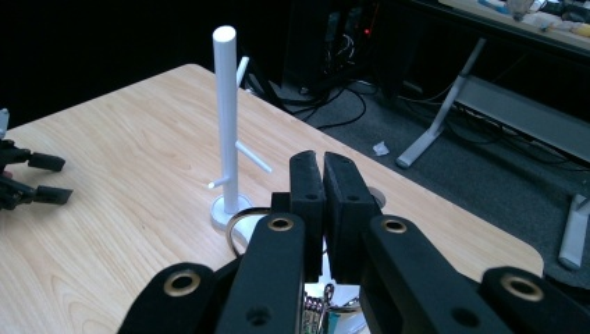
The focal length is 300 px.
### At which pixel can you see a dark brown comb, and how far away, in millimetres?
I don't see a dark brown comb.

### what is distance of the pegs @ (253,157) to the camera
351 mm

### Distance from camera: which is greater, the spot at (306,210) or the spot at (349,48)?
the spot at (349,48)

